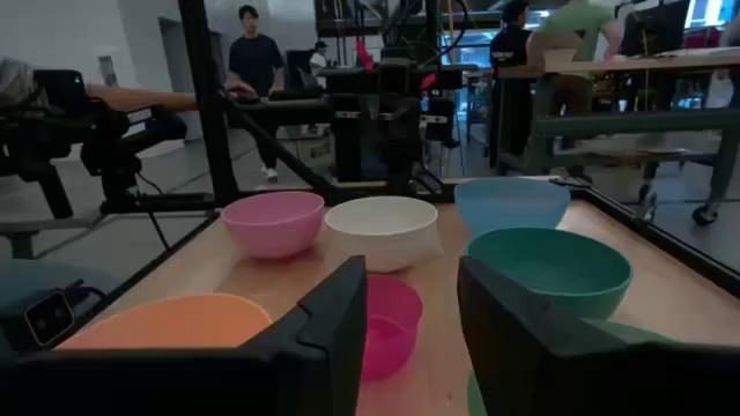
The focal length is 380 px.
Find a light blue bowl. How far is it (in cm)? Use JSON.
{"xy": [502, 202], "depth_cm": 64.5}
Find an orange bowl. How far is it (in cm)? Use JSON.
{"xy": [201, 321], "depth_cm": 34.4}
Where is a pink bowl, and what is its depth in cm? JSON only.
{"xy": [394, 302], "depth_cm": 39.0}
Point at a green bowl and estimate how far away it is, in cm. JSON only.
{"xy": [574, 270], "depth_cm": 41.1}
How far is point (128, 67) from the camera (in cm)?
409.9
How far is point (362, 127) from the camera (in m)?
1.10
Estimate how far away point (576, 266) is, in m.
0.41
